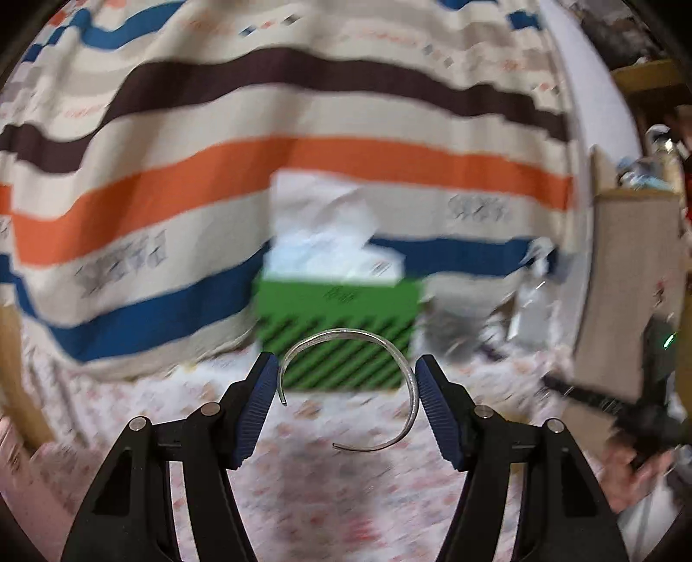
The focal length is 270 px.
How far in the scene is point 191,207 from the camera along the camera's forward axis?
235 mm

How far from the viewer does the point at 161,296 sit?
24.6 centimetres

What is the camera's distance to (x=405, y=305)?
0.923 feet

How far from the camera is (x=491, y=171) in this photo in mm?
353

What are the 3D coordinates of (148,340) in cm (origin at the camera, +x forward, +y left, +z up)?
(24.9, 23.2, -6.2)

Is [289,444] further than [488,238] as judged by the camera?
No

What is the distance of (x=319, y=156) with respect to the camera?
0.318m

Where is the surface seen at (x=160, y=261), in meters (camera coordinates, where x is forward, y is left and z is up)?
(0.240, 0.201, 0.029)

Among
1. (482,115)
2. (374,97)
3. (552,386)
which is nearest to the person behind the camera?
(552,386)

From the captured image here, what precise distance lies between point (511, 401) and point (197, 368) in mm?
511

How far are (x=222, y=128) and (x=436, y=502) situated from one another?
52.0 centimetres

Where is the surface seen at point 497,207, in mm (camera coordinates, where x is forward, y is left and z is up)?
(358, -244, 129)

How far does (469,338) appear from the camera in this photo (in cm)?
36.2

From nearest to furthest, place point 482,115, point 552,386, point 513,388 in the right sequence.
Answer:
point 552,386
point 482,115
point 513,388

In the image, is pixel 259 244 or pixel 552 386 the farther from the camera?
pixel 259 244

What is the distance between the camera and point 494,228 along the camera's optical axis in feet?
1.223

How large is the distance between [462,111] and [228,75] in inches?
13.82

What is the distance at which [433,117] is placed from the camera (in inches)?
12.88

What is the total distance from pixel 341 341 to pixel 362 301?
0.049 metres

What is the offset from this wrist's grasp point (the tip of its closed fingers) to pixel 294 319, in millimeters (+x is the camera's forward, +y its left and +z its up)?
(133, 50, 3)

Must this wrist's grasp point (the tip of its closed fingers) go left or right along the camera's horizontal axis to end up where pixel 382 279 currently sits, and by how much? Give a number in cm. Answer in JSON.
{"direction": "right", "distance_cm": 4.4}

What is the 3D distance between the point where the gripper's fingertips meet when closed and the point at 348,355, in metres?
0.160

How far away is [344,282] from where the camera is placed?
0.861ft

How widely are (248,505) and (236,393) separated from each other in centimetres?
27.9

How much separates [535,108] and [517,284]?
0.339 metres

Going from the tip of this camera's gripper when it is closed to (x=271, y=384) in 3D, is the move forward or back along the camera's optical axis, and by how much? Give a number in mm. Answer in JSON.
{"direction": "back", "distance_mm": 25}

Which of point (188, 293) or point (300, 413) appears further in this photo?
point (300, 413)
